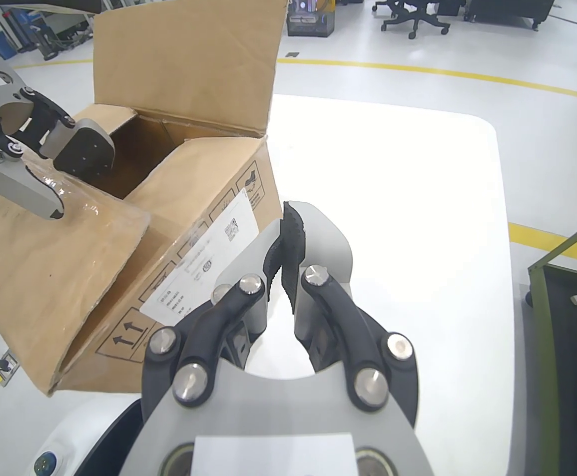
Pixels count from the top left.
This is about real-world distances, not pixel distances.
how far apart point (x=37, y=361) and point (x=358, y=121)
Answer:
55 cm.
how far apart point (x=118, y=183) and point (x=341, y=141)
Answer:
39 cm.
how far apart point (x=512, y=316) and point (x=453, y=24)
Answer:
325 cm.
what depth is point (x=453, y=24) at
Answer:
212 cm.
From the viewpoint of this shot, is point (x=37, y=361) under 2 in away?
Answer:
No.
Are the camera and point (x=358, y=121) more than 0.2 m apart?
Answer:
Yes.
